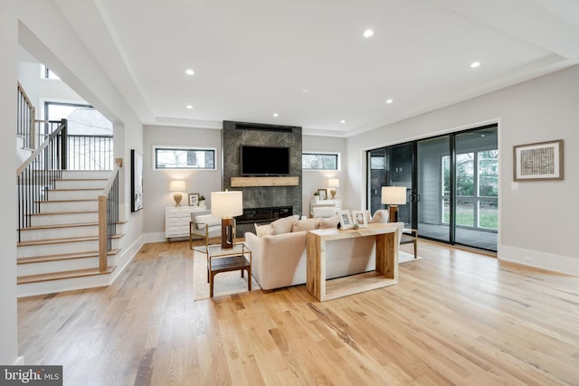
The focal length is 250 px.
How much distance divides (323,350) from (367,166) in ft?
21.1

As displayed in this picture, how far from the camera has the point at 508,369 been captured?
176 cm

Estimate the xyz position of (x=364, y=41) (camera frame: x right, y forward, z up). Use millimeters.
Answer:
(890, 2969, 1813)

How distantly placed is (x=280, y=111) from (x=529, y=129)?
451cm

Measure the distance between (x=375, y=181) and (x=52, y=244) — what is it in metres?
7.19

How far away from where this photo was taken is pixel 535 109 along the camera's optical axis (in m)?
3.85

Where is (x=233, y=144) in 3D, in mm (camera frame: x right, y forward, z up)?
(-1463, 6543, 1284)

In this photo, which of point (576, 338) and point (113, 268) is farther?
point (113, 268)

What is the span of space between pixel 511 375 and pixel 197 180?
6.52 meters

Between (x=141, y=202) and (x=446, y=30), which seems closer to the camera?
(x=446, y=30)

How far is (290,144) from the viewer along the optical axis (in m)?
7.16

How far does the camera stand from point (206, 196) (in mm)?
6688

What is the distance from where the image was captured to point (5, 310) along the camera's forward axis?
1.53 m

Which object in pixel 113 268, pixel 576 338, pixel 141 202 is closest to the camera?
pixel 576 338

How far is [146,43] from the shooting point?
298 cm

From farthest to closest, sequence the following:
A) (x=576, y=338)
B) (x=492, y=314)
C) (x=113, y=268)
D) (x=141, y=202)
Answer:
(x=141, y=202) > (x=113, y=268) > (x=492, y=314) > (x=576, y=338)

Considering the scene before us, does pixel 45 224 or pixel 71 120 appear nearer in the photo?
pixel 45 224

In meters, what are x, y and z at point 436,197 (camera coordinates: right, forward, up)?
(3.38, 5.72, -0.10)

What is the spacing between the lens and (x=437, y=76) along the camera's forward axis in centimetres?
399

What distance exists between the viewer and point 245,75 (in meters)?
3.86

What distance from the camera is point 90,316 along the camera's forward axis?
2.51 meters

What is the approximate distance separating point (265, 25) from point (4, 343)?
3307 millimetres

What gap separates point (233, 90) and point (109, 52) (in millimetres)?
1915
